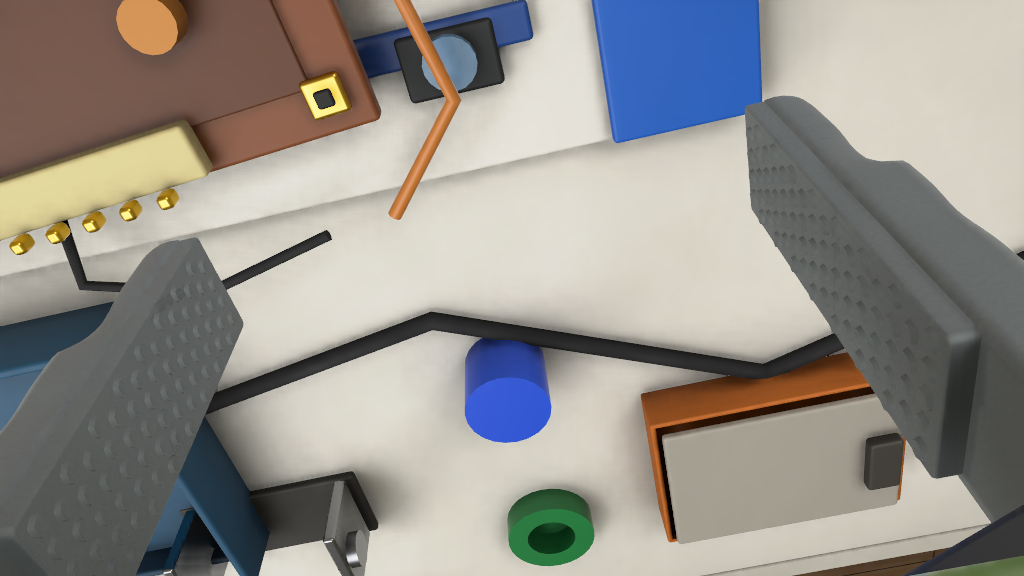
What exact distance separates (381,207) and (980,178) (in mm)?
290

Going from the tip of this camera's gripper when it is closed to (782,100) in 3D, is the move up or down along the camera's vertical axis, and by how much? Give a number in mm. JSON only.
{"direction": "up", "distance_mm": 20}

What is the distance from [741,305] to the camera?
1.307 feet

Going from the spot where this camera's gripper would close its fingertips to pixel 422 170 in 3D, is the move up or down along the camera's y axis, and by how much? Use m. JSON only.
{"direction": "up", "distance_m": 0.035}

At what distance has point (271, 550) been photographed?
0.484 m

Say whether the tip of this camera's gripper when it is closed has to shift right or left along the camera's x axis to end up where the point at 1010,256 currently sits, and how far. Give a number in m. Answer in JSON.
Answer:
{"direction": "right", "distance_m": 0.063}

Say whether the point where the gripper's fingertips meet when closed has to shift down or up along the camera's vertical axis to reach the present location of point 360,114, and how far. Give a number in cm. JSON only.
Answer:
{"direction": "up", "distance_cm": 5.5}

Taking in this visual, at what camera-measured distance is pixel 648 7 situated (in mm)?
295

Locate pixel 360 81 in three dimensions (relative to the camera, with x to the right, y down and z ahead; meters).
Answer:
(-0.058, -0.079, 0.285)

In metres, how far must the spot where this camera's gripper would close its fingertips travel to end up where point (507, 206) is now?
0.216

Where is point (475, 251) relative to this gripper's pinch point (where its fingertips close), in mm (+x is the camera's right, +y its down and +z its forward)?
(-11, -6, 226)

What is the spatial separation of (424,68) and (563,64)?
0.058 meters

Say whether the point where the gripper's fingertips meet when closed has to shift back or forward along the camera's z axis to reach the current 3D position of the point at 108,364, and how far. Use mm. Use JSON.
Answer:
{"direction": "back", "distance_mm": 33}

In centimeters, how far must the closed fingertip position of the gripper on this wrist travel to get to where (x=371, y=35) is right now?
18.2

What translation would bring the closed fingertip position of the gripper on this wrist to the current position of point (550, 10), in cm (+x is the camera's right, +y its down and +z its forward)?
(2.2, -9.8, 15.4)

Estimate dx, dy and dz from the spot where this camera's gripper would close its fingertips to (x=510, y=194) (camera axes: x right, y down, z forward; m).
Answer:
(0.006, -0.032, 0.211)

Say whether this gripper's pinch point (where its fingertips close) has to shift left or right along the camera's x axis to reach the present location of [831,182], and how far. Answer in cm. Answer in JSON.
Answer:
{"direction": "right", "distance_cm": 5.2}

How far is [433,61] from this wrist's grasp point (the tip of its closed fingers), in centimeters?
15.2

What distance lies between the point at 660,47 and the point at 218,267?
232mm

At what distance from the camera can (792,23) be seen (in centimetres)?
32.0
